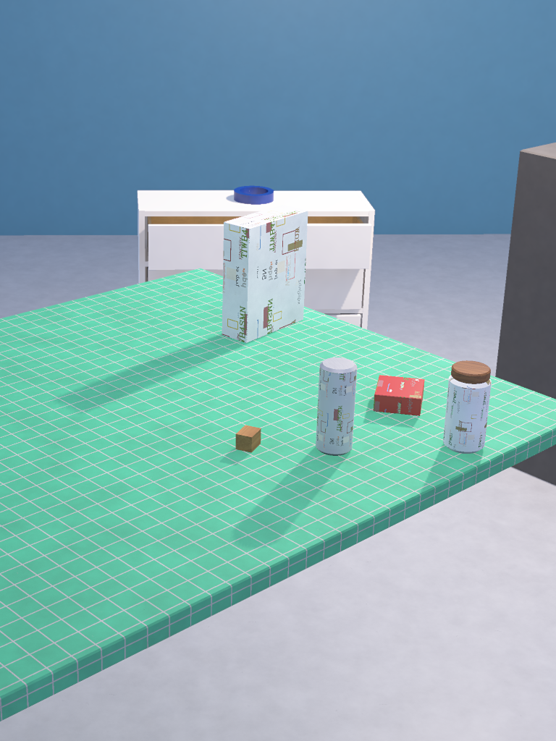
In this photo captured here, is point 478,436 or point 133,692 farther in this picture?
point 133,692

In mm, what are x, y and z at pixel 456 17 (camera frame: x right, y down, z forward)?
(747, -1480, 5159)

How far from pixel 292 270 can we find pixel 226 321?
0.507 ft

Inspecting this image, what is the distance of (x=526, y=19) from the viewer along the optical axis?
5.198 meters

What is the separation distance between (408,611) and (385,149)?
3016mm

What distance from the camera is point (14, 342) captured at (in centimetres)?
213.1

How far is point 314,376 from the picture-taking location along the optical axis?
2035mm

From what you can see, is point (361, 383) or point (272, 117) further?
point (272, 117)

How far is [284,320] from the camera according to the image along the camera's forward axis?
7.344ft

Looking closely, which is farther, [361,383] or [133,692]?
[133,692]

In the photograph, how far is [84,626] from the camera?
1357mm

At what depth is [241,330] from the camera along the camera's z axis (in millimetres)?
2163

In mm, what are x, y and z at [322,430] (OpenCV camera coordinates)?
(63, 85, 1755)

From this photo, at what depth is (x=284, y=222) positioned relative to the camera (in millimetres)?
2158

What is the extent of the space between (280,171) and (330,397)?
12.151 feet

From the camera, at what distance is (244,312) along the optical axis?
7.044 feet

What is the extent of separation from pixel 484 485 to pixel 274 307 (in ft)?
4.247
